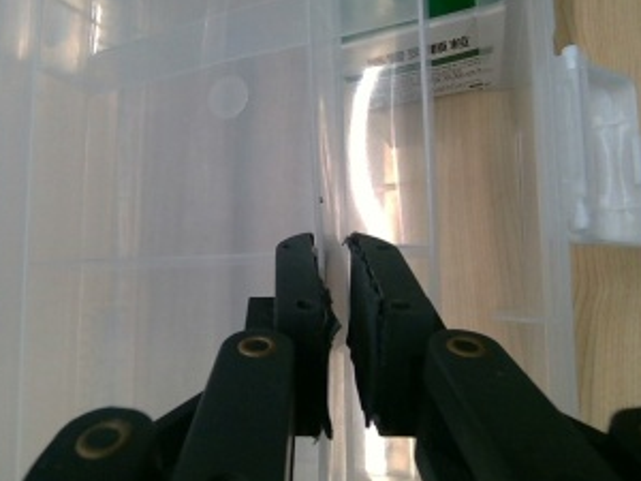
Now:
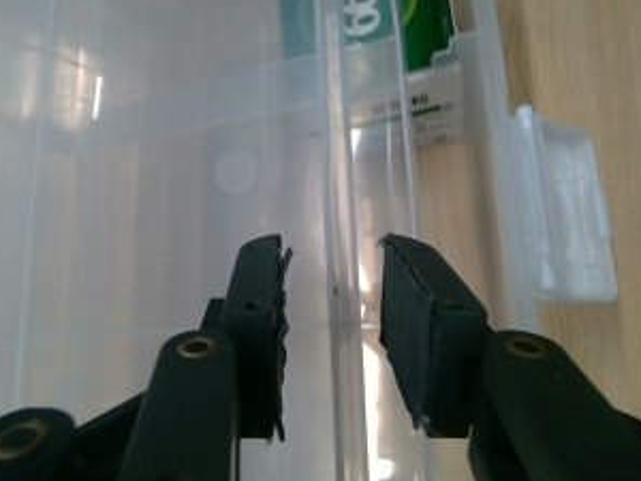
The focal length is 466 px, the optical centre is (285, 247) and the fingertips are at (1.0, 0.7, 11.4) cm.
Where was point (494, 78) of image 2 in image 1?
[541, 18]
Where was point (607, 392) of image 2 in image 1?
[627, 339]
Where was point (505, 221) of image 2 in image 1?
[543, 162]
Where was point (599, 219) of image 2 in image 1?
[636, 166]
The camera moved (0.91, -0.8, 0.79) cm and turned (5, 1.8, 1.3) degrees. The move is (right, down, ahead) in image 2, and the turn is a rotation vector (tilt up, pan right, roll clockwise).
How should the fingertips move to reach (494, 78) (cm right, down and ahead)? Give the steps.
Match in image 1: (541, 18)
Lens distortion: small
Corrected for the turn = (541, 18) rotated by (-5, -1.8, -1.3) degrees = (509, 64)
Shift in x = 509 - 494 = 15 px
Pixels from centre = 509 - 285 = 224 px
Depth = (focal length · move right - pixels from centre · move ahead) / shift = (466 · 0.91 - 224 · 0.79) / 15 = (424.06 - 176.96) / 15 = 247.1 / 15 = 16.5 cm
Right of the camera ≈ 7.5 cm
Down from the camera ≈ -6.1 cm
Offset = (right, down, depth) - fingertips = (7.5, -6.1, 16.5) - (1.0, 0.7, 11.4) = (6.5, -6.8, 5.1) cm
Would closing now pinch that exact spot? no
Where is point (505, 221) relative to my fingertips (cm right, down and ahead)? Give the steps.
Match in image 1: (543, 162)
Lens distortion: small
Corrected for the turn = (543, 162) rotated by (-5, -1.8, -1.3) degrees = (520, 199)
Shift in y = 199 - 221 = -22 px
Pixels from centre = 199 - 247 = -48 px
Depth = (focal length · move down - pixels from centre · move ahead) / shift = (466 · (-0.8) - (-48) · 0.79) / (-22) = (-372.8 - (-37.92)) / (-22) = -334.88 / (-22) = 15.2 cm
Right of the camera = (x - centre x) · depth / focal length = (505 - 285) · 15.2 / 466 = 7.2 cm
Down from the camera = (y - centre y) · depth / focal length = (221 - 247) · 15.2 / 466 = -0.8 cm
Offset = (right, down, depth) - fingertips = (7.2, -0.8, 15.2) - (1.0, 0.7, 11.4) = (6.2, -1.5, 3.8) cm
Would closing now pinch that exact spot? no
